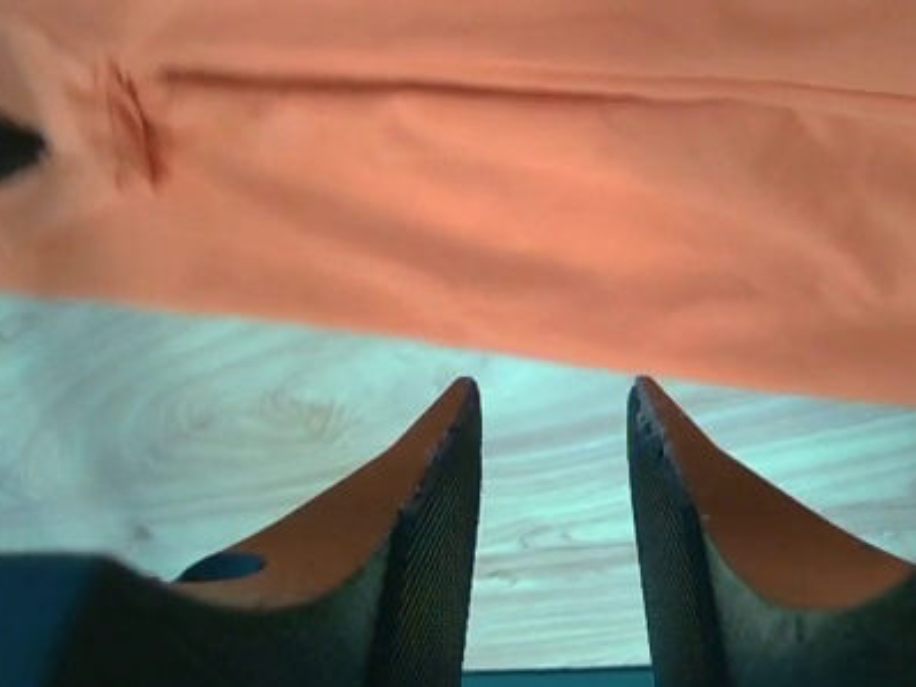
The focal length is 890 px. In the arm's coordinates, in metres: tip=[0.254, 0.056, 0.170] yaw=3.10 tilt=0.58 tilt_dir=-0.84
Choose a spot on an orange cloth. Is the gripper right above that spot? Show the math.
Orange cloth: at (813, 58)
Where the gripper would land: (767, 134)
Gap right in the picture ~ 0.011 m
Gap up in the picture ~ 0.024 m
Picture right, in the arm's axes = (cos(yaw), sin(yaw)) = (cos(3.10), sin(3.10)) = (-0.999, 0.042)
Picture up, in the arm's axes = (-sin(yaw), cos(yaw)) = (-0.042, -0.999)
Move = gap right * picture right + gap up * picture up = 0.011 * (-0.999, 0.042) + 0.024 * (-0.042, -0.999) = (-0.012, -0.024) m
Target = tip + move = (0.254, 0.056) + (-0.012, -0.024) = (0.242, 0.032) m
Length of the move = sqrt((-0.012)**2 + (-0.024)**2) = 0.027 m
Lined up (within 0.02 m)? 0.027 >= 0.02, so no
